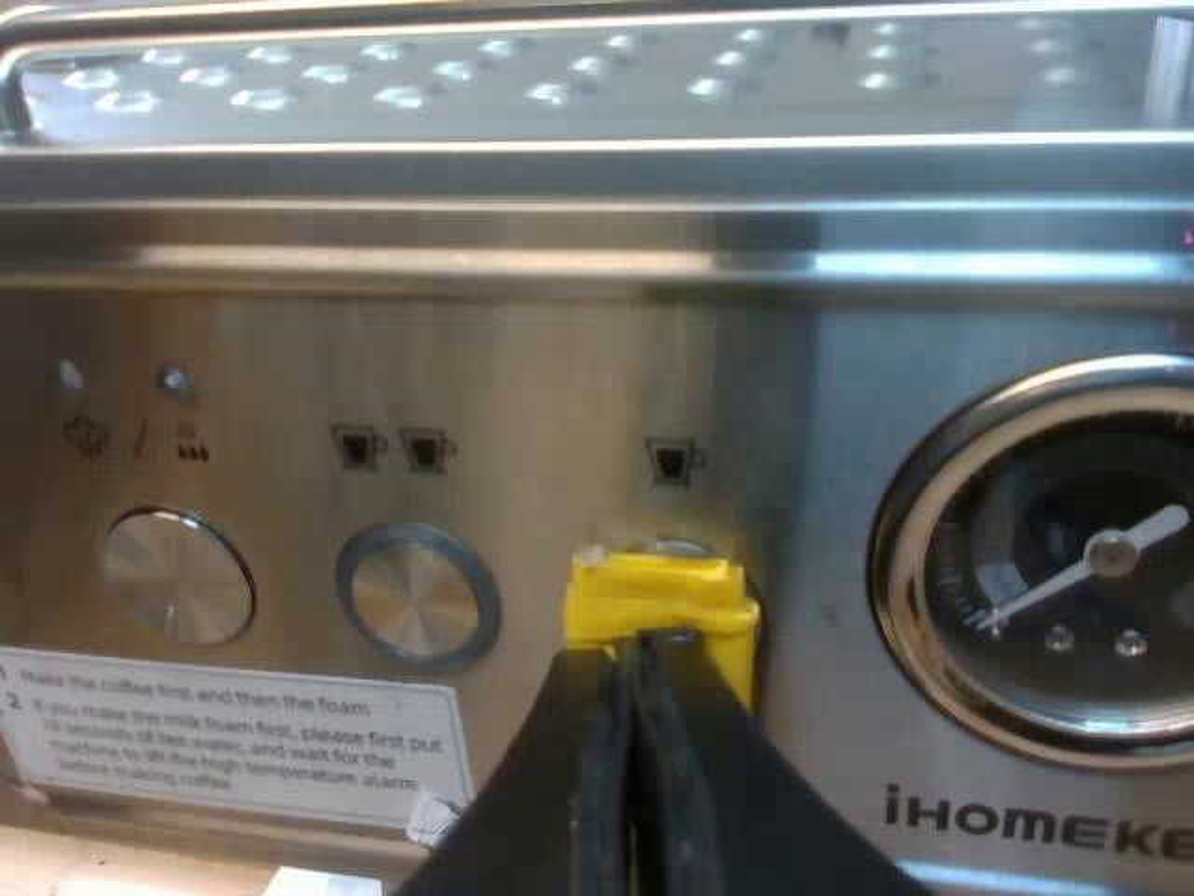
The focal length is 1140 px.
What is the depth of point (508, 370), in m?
0.12
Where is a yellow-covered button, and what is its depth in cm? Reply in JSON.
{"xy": [663, 594], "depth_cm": 12.2}
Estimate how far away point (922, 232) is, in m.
0.10
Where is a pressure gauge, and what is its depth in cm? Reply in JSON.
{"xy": [1101, 560], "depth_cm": 11.7}
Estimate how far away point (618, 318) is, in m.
0.11
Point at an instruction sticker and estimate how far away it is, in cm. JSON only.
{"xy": [224, 730], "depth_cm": 15.0}
